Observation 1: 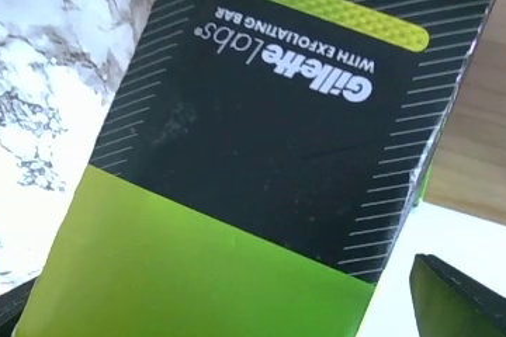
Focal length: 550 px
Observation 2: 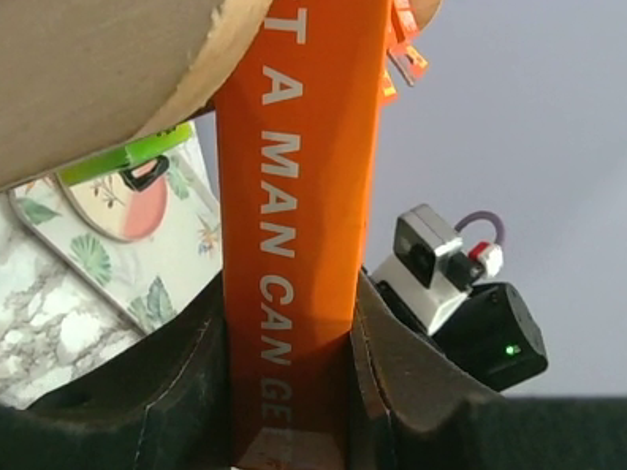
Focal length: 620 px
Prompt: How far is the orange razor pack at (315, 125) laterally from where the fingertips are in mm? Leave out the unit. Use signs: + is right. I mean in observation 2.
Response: 6

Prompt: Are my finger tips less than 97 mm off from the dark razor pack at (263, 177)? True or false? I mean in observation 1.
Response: true

